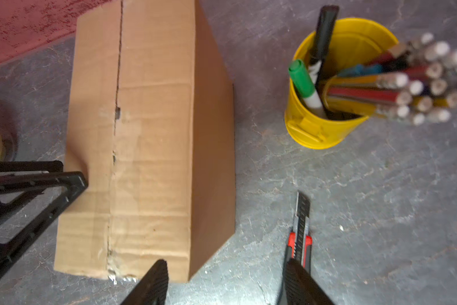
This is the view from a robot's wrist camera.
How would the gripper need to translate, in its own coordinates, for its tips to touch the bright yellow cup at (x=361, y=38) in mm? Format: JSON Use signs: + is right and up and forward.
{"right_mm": 140, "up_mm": 103, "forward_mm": 159}
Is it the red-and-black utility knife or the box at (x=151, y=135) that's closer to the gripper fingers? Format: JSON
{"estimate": "box"}
